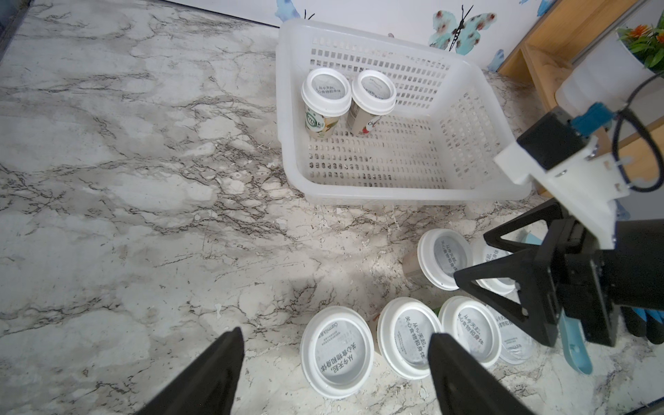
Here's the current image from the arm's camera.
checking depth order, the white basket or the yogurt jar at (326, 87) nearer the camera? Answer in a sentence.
Of the white basket and the yogurt jar at (326, 87), nearest the camera position is the yogurt jar.

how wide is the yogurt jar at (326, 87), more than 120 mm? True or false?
false

